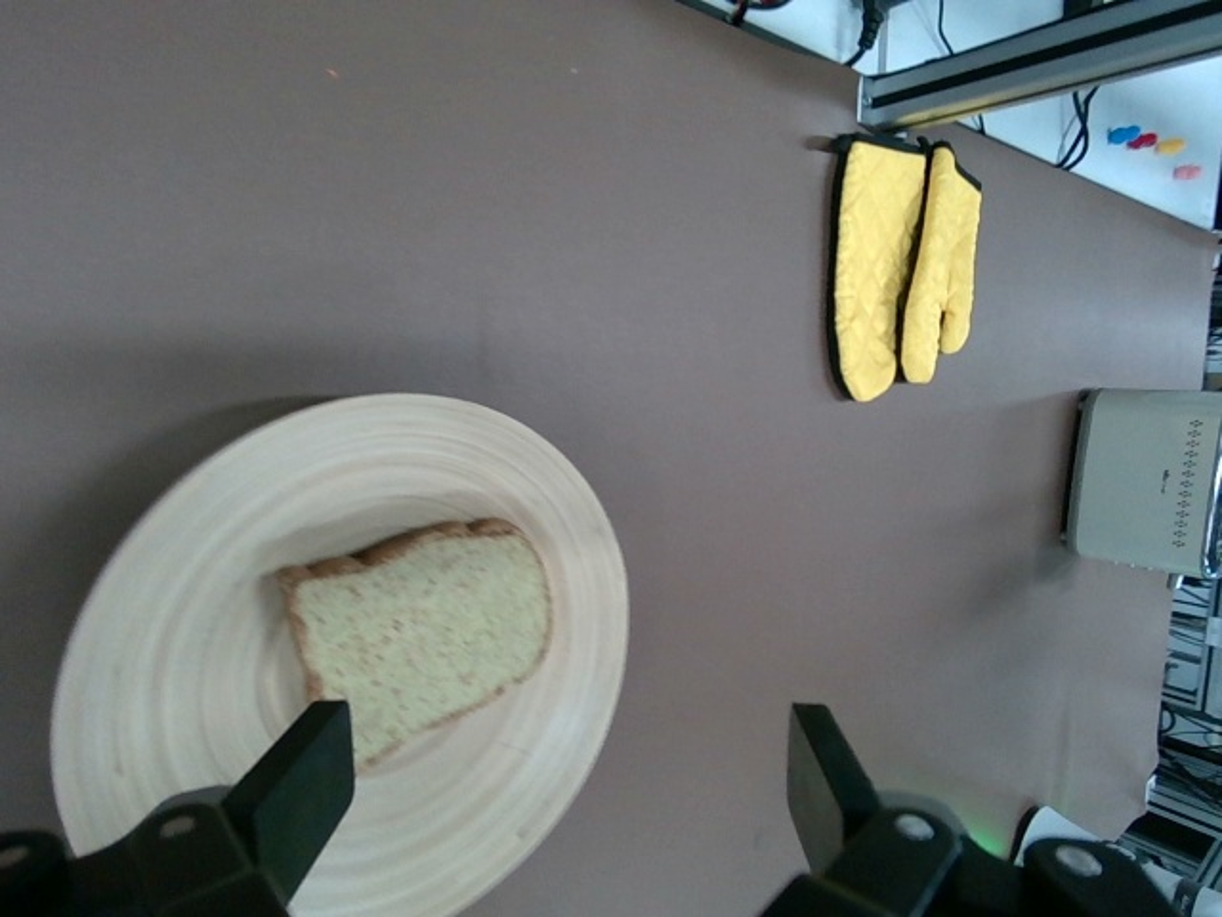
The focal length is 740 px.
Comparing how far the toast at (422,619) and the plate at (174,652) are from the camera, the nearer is the plate.
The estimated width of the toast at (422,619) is fourteen centimetres.
